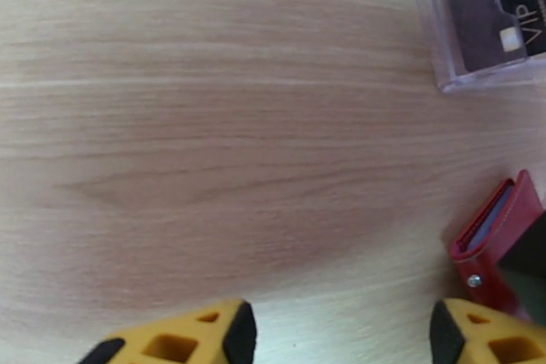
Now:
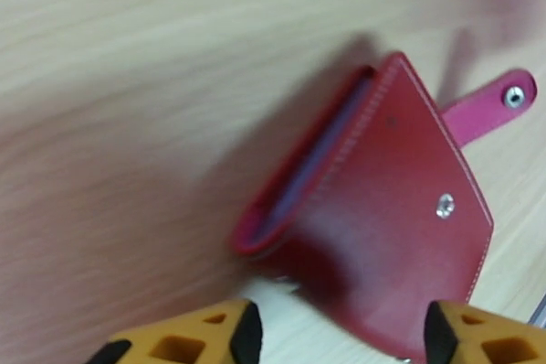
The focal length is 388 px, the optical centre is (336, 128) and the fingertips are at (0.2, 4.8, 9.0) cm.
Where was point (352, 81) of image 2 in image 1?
[503, 186]
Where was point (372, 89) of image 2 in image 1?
[514, 189]
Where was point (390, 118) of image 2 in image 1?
[523, 205]
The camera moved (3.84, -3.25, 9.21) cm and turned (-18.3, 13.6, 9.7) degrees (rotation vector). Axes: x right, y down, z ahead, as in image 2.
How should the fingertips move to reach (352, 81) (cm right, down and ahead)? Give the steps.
In image 1: (503, 186)
Lens distortion: too large to triangulate
Depth ≈ 12.5 cm
Right of the camera = (x − centre x) × depth ÷ focal length = (352 − 336) × 12.5 ÷ 388 = 0.5 cm
Down from the camera = (y − centre y) × depth ÷ focal length = (81 − 128) × 12.5 ÷ 388 = -1.5 cm
Offset = (right, down, depth) − fingertips = (0.5, -1.5, 12.5) − (0.2, 4.8, 9.0) = (0.3, -6.3, 3.5) cm
Between the fingers? no
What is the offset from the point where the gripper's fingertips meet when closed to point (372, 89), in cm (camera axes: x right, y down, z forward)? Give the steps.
In image 1: (514, 189)
Lens distortion: too large to triangulate
Depth ≈ 11.2 cm
Right of the camera = (x − centre x) × depth ÷ focal length = (372 − 336) × 11.2 ÷ 388 = 1.0 cm
Down from the camera = (y − centre y) × depth ÷ focal length = (89 − 128) × 11.2 ÷ 388 = -1.1 cm
Offset = (right, down, depth) − fingertips = (1.0, -1.1, 11.2) − (0.2, 4.8, 9.0) = (0.8, -5.9, 2.2) cm
Between the fingers? no
